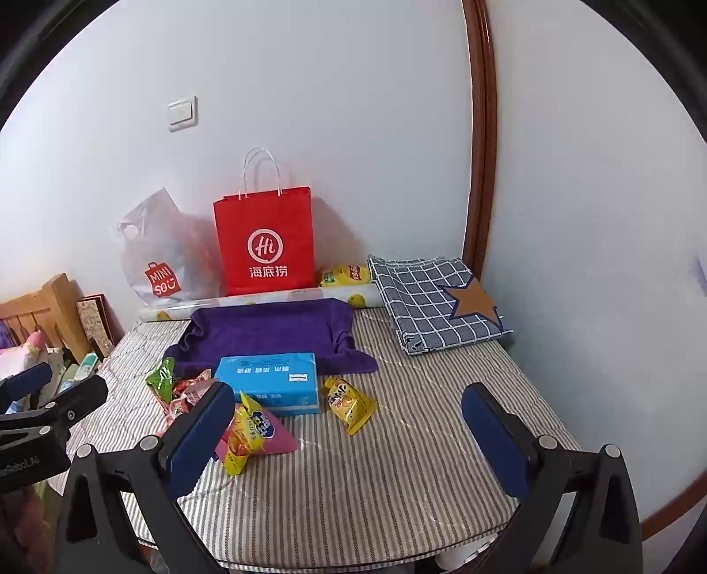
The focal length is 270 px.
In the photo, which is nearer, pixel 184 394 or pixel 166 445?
pixel 166 445

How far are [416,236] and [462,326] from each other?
33.2 cm

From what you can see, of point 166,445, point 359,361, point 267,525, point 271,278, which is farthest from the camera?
point 271,278

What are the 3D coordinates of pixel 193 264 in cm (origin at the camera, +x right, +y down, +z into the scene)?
(-37.8, -10.4, 57.8)

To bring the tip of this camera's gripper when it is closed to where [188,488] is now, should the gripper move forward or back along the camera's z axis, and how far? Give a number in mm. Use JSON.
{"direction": "back", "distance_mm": 69}

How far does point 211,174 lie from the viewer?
0.594 meters

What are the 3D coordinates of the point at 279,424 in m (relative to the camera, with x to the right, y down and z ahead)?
(-0.096, 0.164, 0.346)

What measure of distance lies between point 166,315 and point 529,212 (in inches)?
36.40

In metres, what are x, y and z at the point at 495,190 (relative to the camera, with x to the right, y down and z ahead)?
(0.408, -0.326, 0.628)

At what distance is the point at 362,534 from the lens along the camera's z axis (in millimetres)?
241

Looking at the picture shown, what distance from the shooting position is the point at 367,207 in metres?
0.700

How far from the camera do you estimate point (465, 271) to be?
0.660m

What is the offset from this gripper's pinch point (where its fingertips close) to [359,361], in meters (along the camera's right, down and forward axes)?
(0.016, 0.059, 0.343)

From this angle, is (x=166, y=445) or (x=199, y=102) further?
(x=199, y=102)

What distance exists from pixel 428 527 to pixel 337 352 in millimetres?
334

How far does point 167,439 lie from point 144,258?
2.141ft

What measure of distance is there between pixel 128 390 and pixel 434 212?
88.9cm

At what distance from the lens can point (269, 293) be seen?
616 millimetres

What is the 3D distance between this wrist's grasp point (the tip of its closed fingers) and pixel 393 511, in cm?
26.5

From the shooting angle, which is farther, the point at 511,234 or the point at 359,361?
the point at 511,234

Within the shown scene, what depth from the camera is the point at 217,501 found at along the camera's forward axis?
0.858 ft

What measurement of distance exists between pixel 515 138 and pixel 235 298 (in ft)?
2.624

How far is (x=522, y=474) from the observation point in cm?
5.6

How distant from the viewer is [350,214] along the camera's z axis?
0.707 meters

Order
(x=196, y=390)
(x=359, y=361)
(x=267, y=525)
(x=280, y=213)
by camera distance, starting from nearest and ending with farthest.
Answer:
(x=267, y=525), (x=196, y=390), (x=359, y=361), (x=280, y=213)

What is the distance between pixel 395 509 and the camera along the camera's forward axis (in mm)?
269

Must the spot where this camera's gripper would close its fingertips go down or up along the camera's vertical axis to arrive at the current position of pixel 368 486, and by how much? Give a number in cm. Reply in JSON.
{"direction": "down", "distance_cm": 19.8}
